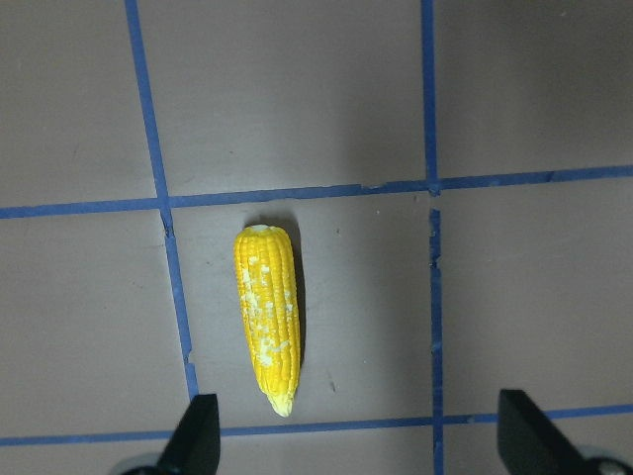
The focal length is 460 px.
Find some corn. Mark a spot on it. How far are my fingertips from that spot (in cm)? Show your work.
Where the fingertips would meet: pixel (354, 403), depth ≈ 16.0 cm
Corn: pixel (264, 264), depth ≈ 36.8 cm
Forward = object depth - fingertip depth = 36.8 - 16.0 = 20.8 cm
Right of the fingertips ≈ -5.6 cm
Down from the fingertips ≈ -3.7 cm
Distance = sqrt(forward^2 + right^2 + down^2) = sqrt(20.8^2 + (-5.6)^2 + (-3.7)^2) = 21.9 cm
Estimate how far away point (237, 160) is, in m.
0.393
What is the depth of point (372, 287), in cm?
42.2
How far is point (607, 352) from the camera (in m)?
0.436
